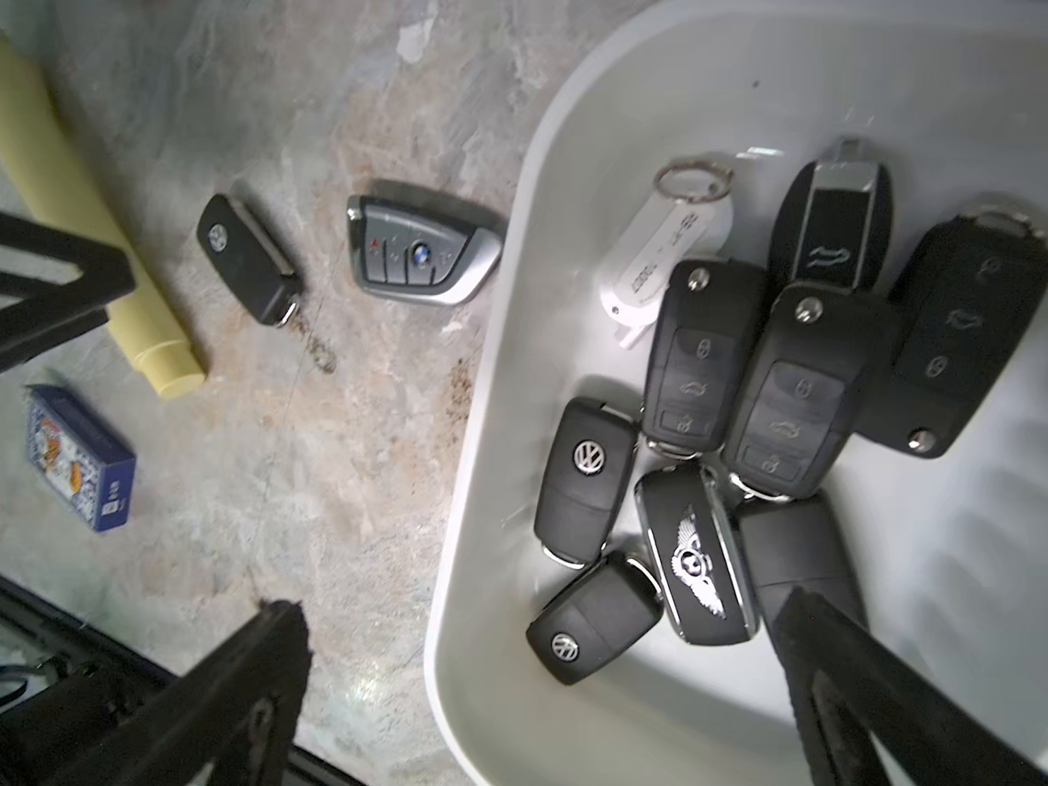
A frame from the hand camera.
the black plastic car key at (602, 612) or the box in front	the black plastic car key
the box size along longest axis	0.099m
